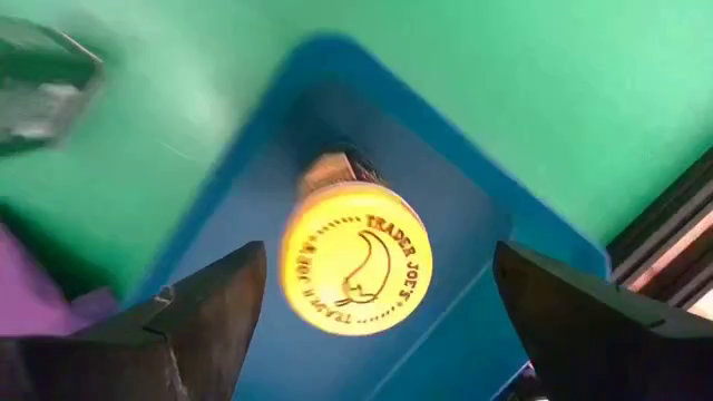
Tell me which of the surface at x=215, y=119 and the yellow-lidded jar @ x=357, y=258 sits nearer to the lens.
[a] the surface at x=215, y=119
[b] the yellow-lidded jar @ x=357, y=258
b
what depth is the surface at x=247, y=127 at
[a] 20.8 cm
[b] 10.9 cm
a
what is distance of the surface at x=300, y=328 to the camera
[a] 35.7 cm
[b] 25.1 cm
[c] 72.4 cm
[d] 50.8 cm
b
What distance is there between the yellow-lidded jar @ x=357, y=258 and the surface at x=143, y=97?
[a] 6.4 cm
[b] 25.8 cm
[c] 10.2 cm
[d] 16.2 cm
d
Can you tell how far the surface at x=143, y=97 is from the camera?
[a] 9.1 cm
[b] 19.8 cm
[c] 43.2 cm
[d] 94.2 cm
b
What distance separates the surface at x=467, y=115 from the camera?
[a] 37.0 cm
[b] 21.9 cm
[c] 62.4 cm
b
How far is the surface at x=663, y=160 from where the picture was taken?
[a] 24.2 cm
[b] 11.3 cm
a
